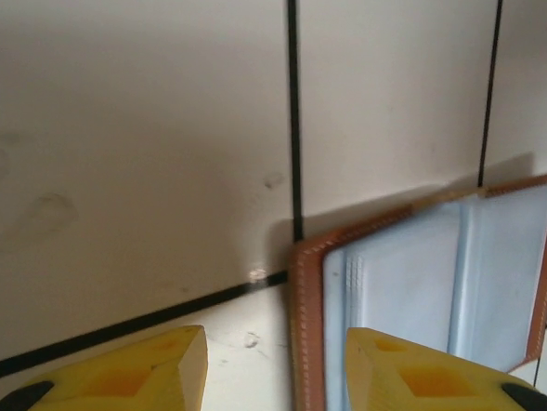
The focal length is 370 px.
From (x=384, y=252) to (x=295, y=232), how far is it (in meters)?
0.03

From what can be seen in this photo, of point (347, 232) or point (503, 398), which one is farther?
point (347, 232)

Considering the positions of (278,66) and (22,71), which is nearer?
(22,71)

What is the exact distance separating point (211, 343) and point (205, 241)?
3.1cm

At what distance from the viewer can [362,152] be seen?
12.0 centimetres

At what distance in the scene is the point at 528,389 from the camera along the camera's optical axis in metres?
0.06

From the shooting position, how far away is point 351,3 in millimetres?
106

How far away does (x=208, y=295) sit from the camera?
0.327 feet

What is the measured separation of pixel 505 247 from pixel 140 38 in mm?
160

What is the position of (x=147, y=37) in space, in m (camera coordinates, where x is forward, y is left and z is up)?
(0.079, 0.027, 0.036)

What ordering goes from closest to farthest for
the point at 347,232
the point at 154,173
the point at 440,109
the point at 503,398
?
the point at 503,398
the point at 154,173
the point at 347,232
the point at 440,109

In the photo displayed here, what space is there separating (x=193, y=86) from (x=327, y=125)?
4.2 centimetres

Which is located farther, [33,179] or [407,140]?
[407,140]

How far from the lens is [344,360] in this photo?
120 millimetres

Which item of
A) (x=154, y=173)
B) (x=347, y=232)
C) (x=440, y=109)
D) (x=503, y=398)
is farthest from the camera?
(x=440, y=109)

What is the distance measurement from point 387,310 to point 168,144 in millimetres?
90

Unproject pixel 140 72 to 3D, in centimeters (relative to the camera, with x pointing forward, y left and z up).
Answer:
(8.0, 2.9, 2.9)

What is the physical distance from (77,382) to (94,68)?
60 mm

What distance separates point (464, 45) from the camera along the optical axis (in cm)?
13.8

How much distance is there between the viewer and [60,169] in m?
0.07

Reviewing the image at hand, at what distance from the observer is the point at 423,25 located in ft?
0.41

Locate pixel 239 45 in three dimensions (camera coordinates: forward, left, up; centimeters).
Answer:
(9.0, 0.8, 3.9)

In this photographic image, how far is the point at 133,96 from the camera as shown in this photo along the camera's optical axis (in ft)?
0.26
